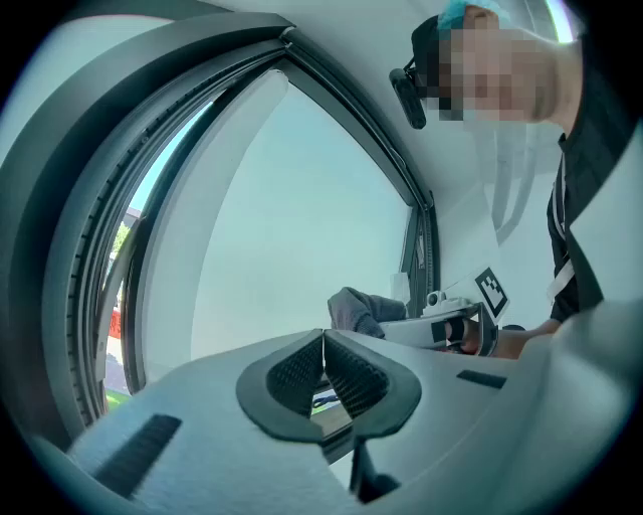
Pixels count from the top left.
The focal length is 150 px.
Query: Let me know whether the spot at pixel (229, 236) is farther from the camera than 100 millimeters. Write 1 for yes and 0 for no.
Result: 1
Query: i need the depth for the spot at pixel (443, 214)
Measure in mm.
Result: That's 607 millimeters.
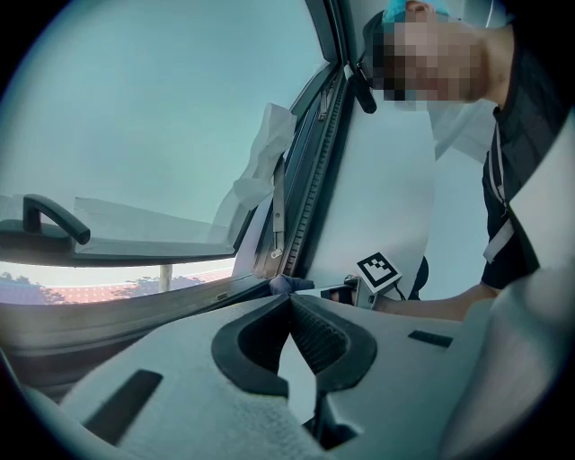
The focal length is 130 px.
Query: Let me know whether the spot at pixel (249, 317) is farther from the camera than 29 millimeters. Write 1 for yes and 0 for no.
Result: 1
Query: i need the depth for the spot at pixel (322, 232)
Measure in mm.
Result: That's 331 millimeters.
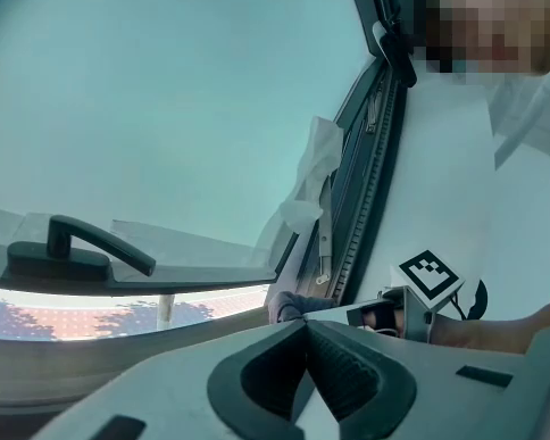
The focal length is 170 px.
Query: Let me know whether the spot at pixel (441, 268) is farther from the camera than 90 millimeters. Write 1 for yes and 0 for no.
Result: 1
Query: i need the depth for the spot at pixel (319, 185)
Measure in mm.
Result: That's 366 millimeters.
